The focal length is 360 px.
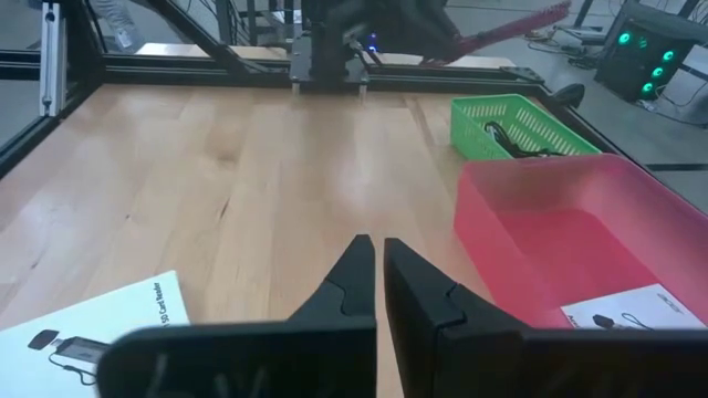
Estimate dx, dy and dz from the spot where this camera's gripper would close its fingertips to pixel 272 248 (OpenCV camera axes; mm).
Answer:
(-82, 27, 213)

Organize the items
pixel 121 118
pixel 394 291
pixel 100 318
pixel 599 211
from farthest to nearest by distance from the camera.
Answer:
1. pixel 121 118
2. pixel 599 211
3. pixel 100 318
4. pixel 394 291

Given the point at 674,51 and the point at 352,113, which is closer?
the point at 352,113

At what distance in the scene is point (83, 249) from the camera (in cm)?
30.4

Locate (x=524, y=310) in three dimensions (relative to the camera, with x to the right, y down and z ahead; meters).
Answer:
(0.122, 0.080, 0.254)

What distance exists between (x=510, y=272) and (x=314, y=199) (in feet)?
0.654

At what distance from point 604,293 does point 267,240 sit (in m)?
0.301

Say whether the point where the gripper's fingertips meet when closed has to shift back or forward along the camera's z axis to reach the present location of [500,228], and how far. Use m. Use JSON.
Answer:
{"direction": "forward", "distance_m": 0.163}

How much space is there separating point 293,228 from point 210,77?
342 millimetres

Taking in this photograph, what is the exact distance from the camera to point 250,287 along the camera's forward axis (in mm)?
288

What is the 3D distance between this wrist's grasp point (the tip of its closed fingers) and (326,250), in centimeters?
22.0

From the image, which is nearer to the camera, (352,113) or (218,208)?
(218,208)

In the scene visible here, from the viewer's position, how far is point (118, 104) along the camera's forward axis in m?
0.498

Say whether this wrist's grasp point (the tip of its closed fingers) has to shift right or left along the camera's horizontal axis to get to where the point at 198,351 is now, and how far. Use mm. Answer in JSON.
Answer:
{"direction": "left", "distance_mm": 26}

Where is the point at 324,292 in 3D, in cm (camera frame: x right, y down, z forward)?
(-0.5, 1.9, 7.0)

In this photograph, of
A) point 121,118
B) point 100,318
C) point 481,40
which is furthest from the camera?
point 121,118

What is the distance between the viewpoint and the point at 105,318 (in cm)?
24.2

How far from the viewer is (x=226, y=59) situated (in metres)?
0.544

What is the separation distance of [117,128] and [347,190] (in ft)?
1.002

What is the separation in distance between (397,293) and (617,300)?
292 mm

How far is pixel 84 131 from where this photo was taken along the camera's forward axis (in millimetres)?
442

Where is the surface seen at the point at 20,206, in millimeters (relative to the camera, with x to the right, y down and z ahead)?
(-313, 8, 337)

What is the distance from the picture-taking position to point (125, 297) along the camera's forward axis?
0.257m

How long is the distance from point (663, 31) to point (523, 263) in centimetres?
346.1

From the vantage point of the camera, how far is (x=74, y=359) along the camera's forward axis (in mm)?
219

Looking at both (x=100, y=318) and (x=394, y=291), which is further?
(x=100, y=318)

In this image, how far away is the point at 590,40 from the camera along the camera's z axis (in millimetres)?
3438
